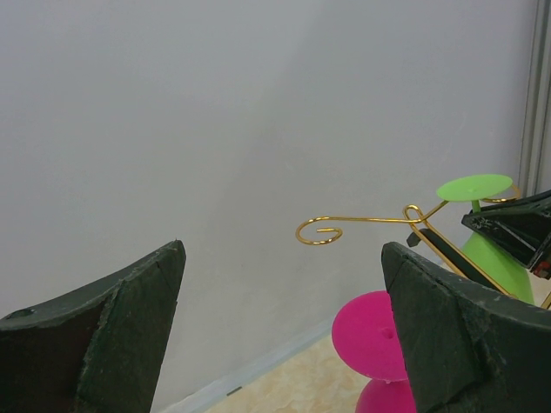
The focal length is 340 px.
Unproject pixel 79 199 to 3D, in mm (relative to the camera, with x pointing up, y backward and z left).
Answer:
(8, -387, 222)

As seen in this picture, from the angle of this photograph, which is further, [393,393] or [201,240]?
[201,240]

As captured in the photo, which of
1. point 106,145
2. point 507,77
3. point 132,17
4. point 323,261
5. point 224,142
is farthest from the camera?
point 507,77

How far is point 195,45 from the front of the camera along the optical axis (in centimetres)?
38.4

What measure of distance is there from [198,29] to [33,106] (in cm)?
18.7

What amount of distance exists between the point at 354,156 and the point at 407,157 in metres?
0.116

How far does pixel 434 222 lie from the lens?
2.192 feet

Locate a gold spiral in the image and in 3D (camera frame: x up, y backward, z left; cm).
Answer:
(319,232), at (-4.2, -55.1, -7.1)

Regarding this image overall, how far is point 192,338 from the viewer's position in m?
0.517

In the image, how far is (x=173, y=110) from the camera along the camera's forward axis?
0.398 metres

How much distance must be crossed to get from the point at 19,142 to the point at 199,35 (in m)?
0.219

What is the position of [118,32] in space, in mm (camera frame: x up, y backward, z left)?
(179, -348, 161)

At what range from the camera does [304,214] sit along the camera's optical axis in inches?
20.81

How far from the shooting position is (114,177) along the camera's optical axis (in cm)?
39.5

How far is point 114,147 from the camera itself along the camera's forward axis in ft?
1.259

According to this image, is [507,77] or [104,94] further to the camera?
[507,77]

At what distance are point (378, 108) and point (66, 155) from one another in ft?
1.396

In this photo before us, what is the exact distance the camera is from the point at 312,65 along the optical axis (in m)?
0.453
